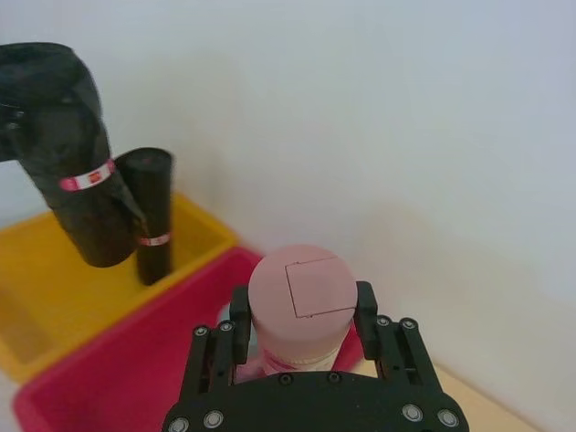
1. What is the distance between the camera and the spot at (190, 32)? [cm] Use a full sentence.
In this image, the depth of the spot at (190, 32) is roughly 35.4 centimeters.
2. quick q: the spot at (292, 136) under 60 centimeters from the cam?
yes
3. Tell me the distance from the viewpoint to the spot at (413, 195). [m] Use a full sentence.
The z-distance from the camera to the spot at (413, 195) is 0.282 meters.
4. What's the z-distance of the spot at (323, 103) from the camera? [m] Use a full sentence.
Looking through the camera, the spot at (323, 103) is about 0.297 meters away.
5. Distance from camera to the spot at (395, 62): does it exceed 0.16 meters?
yes
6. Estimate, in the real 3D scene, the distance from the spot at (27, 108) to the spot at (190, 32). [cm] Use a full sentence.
The direct distance between the spot at (27, 108) and the spot at (190, 32) works out to 22.7 centimeters.
